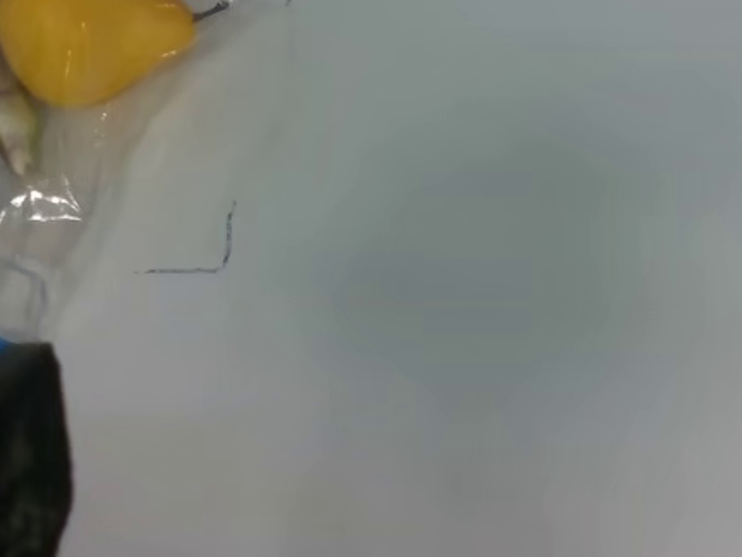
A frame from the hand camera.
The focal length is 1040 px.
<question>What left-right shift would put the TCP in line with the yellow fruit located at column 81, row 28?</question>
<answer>Left 15.7 cm.</answer>
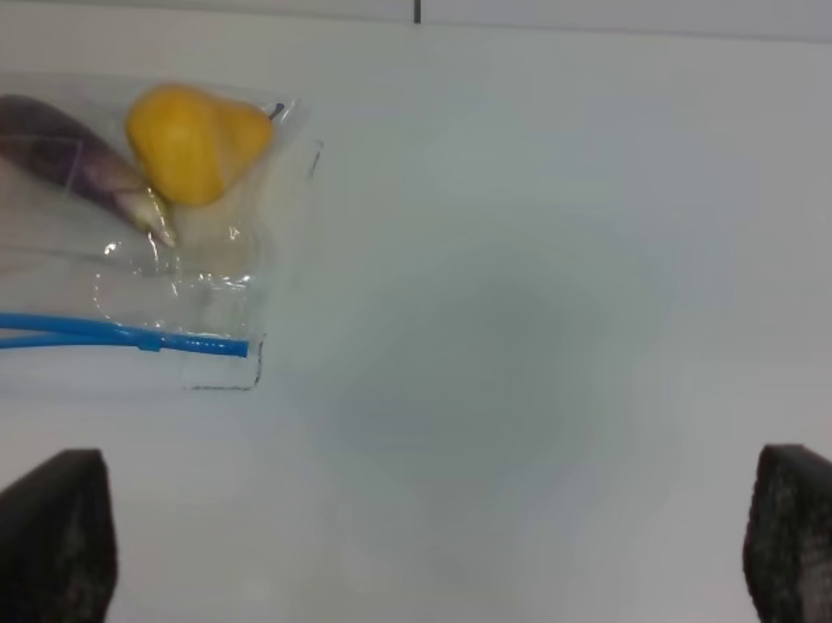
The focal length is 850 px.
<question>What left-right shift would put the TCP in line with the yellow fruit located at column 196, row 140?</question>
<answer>Left 11.5 cm.</answer>
